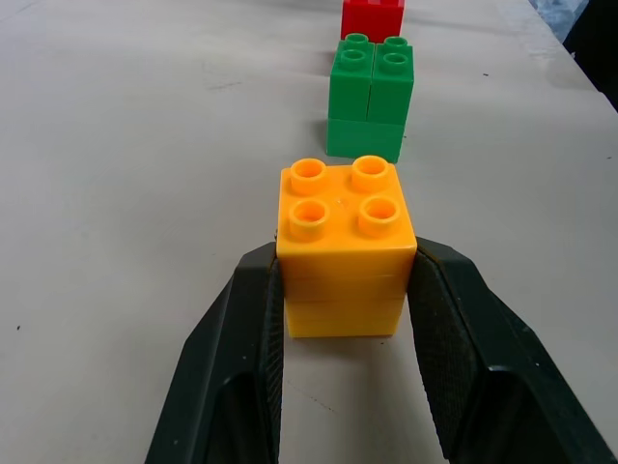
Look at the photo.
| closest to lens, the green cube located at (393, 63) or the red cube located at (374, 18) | the green cube |
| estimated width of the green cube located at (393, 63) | 0.015 m |
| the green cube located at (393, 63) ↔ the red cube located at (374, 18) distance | 0.071 m |
